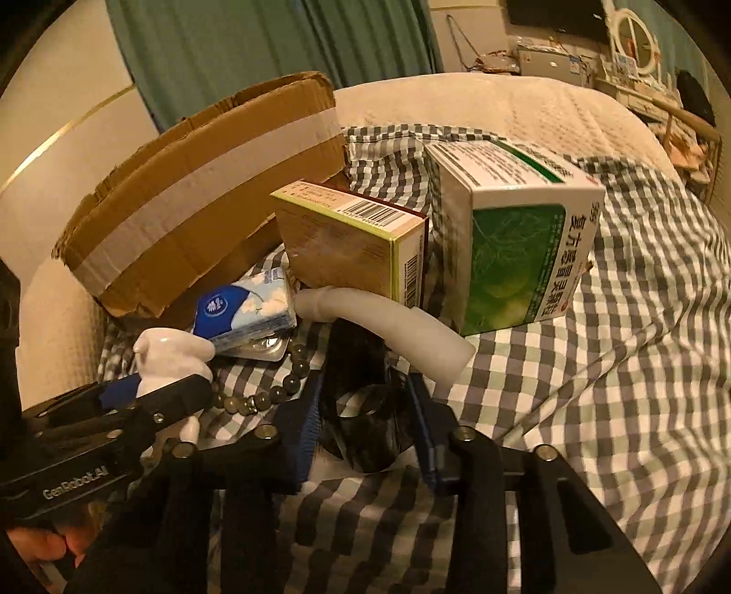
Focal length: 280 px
I need to know if point (483, 151) is closer than 6.1 cm to the camera. Answer in JSON.
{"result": false}
Judge whether point (249, 114) lies more than 8 cm away from the camera. Answer in JSON.
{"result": true}
Quick check: how far is point (435, 154) from point (451, 516) (cm)? Answer in JSON.
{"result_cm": 18.0}
